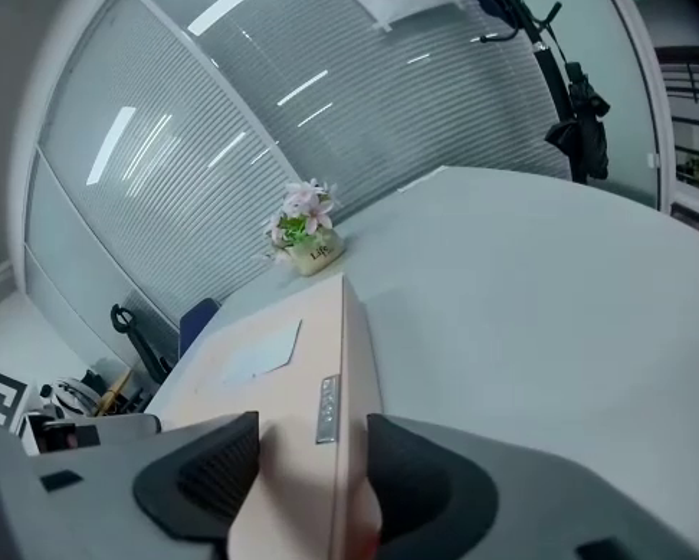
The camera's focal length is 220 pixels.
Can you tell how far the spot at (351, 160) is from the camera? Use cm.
About 69.9 cm
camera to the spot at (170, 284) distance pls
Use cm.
About 88.3 cm
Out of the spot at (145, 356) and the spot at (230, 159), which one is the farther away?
The spot at (145, 356)
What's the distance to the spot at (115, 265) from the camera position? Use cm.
About 79.3 cm
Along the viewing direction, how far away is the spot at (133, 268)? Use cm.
About 82.7 cm
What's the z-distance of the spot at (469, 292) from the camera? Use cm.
About 19.9 cm
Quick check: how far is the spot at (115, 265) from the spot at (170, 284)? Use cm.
About 40.1 cm
